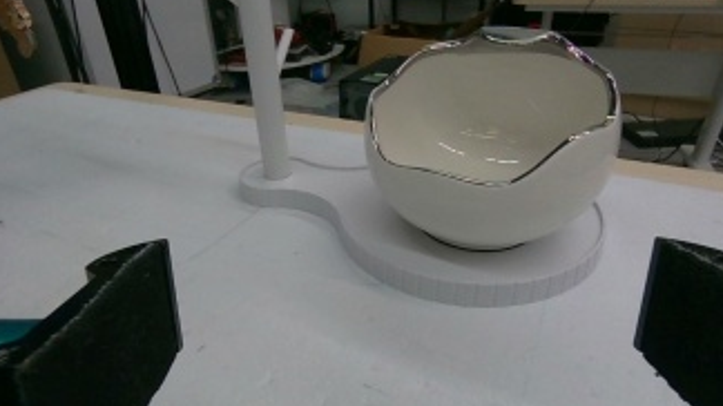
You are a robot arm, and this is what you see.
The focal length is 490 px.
For the white stand at column 514, row 277 versus the white eggshell-shaped bowl at column 494, row 114 in the camera frame, the vertical direction is down.
the way the white eggshell-shaped bowl at column 494, row 114 has to move sideways to be horizontally centred in the shot: left.
